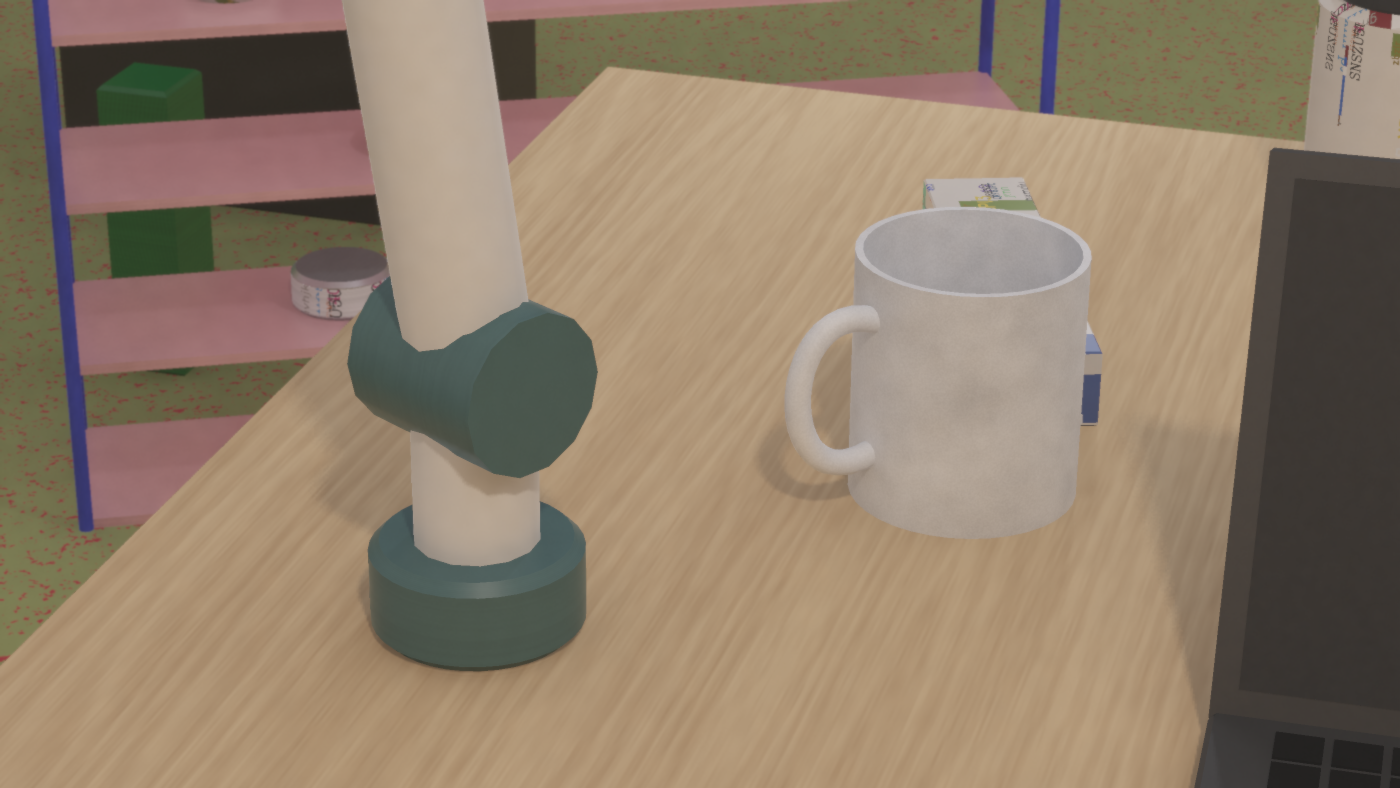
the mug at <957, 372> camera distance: 1.129 meters
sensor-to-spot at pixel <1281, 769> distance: 0.987 meters
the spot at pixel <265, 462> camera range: 1.211 meters
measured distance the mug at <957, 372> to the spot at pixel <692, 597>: 0.128 meters
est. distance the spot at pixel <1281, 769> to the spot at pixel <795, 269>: 0.466 meters
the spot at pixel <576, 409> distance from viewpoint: 1.051 meters
